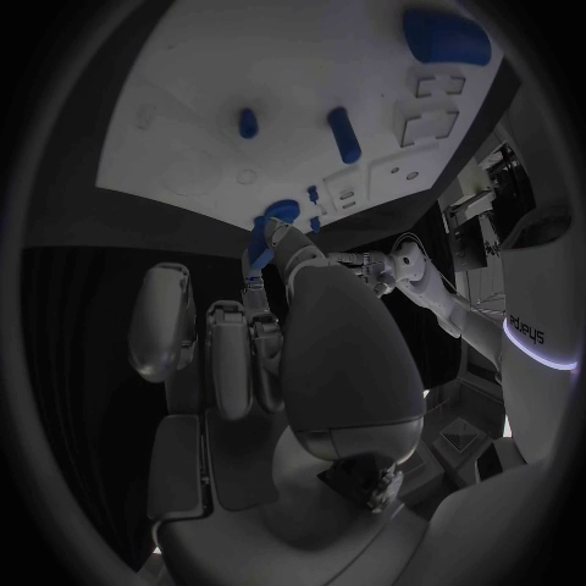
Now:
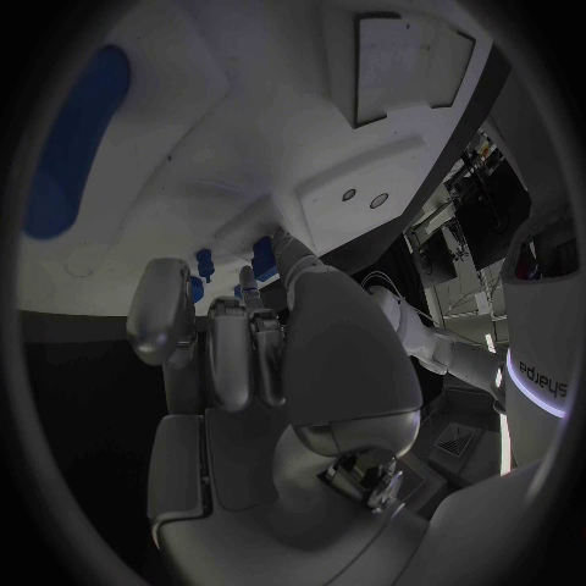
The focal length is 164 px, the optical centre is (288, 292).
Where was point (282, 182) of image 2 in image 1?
[363, 159]
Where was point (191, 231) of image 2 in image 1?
[314, 174]
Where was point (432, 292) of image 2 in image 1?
[464, 278]
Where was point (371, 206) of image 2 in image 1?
[407, 178]
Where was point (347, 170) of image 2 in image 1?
[395, 158]
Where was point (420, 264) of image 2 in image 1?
[454, 246]
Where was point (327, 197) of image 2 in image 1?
[383, 170]
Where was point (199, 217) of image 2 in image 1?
[322, 168]
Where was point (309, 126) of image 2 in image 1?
[381, 139]
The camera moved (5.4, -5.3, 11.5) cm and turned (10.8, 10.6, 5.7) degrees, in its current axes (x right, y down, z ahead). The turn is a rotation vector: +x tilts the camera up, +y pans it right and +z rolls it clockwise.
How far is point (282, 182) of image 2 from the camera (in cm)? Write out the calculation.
Same point in image 1: (363, 159)
Lens distortion: too large to triangulate
Estimated depth: about 9.9 cm
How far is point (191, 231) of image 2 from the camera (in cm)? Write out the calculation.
Same point in image 1: (314, 174)
Lens distortion: too large to triangulate
Estimated depth: about 10.1 cm
